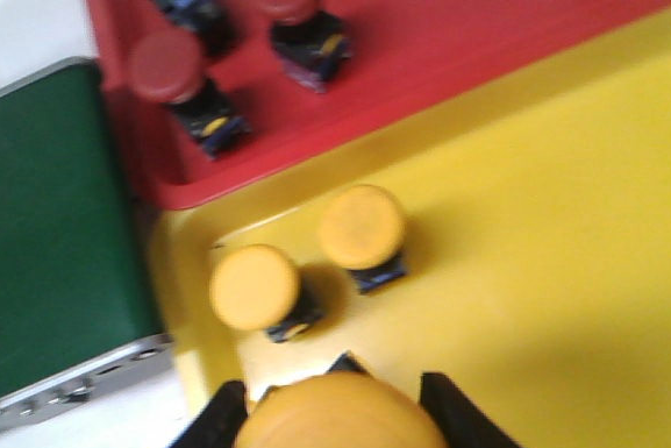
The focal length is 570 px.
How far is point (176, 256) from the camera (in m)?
0.314
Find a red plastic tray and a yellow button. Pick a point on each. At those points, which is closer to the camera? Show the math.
Red plastic tray: at (421, 51), depth ≈ 34.0 cm
Yellow button: at (362, 227), depth ≈ 25.1 cm
Comparison: 25.1 < 34.0
Closer: yellow button
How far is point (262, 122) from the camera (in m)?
0.349
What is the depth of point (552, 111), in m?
0.321
